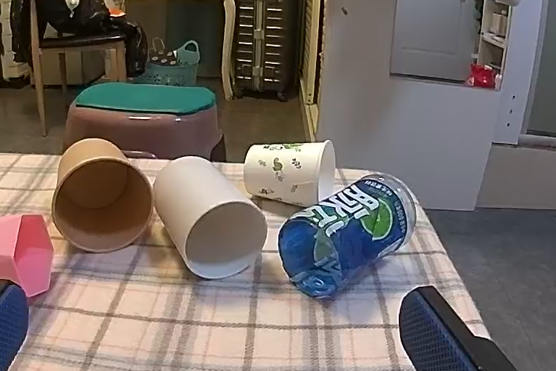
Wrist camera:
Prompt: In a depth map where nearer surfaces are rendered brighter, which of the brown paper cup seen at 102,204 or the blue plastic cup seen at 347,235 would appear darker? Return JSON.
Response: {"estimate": "the brown paper cup"}

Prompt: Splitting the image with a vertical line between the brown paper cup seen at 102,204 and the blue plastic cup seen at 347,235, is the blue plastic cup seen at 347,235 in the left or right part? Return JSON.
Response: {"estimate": "right"}

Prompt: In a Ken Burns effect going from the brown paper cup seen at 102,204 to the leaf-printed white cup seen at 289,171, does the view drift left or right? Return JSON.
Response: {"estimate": "right"}

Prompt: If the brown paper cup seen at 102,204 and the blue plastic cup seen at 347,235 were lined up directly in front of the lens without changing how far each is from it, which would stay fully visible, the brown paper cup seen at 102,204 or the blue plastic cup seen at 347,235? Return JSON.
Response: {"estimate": "the blue plastic cup"}

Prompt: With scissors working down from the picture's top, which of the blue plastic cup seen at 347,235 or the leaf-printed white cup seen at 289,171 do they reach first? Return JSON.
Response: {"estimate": "the leaf-printed white cup"}

